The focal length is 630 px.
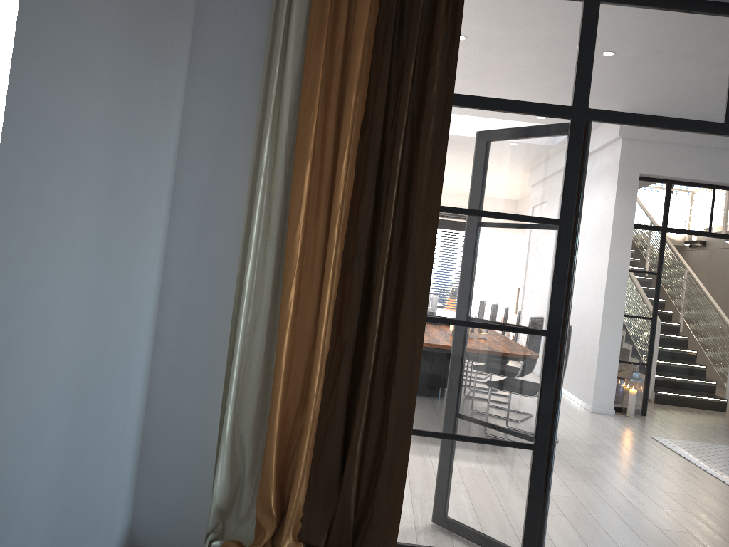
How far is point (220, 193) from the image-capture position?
8.96 ft

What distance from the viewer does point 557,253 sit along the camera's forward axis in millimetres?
2892

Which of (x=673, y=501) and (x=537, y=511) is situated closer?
(x=537, y=511)

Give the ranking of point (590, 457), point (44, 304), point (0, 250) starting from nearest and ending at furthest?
point (0, 250) → point (44, 304) → point (590, 457)

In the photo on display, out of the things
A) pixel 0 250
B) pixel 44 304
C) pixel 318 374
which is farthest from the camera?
pixel 318 374

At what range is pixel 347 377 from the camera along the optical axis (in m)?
2.58

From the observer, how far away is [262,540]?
8.20ft

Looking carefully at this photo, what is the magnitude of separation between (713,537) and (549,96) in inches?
107

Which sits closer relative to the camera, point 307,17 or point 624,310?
point 307,17

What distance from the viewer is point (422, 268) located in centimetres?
253

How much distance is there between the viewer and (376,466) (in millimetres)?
2527

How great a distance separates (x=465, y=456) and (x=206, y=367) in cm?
124

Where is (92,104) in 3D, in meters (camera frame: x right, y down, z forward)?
(-0.83, -0.47, 1.94)

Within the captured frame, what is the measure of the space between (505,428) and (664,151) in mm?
5318

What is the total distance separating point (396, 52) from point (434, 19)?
203mm

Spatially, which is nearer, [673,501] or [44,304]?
[44,304]

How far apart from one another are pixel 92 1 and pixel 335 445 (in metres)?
1.81

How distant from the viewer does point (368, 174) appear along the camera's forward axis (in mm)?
2611

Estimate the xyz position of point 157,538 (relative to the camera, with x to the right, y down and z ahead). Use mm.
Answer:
(-888, 1206, 2710)

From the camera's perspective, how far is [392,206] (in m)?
2.55

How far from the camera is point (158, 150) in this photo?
8.27 feet

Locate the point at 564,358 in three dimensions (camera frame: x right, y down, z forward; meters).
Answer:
(0.91, 0.46, 2.88)

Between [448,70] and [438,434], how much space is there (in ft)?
5.26
